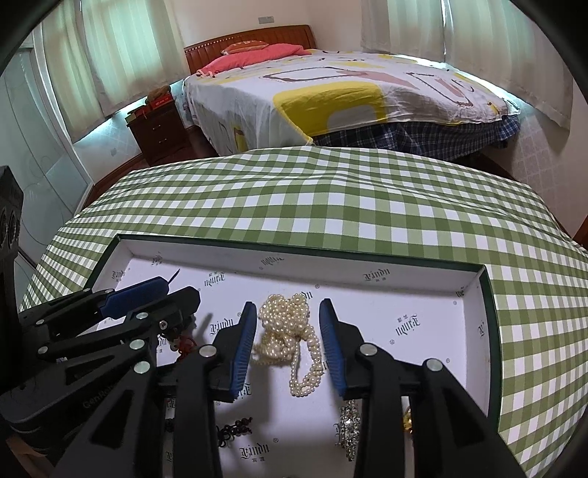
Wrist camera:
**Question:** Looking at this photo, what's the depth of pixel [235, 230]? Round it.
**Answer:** Close to 0.21 m.

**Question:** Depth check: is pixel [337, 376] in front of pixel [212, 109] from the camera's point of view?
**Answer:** Yes.

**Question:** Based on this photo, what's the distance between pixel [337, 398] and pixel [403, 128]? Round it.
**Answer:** About 0.49 m apart.

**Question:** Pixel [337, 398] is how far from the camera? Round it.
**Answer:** 0.11 m or so.

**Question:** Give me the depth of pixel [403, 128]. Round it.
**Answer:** Roughly 0.38 m.

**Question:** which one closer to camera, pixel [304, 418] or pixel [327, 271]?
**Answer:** pixel [304, 418]

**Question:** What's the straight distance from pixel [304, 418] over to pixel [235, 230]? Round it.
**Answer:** Estimated: 0.17 m.

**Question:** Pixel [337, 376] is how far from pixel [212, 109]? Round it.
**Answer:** Somewhere around 0.84 m.

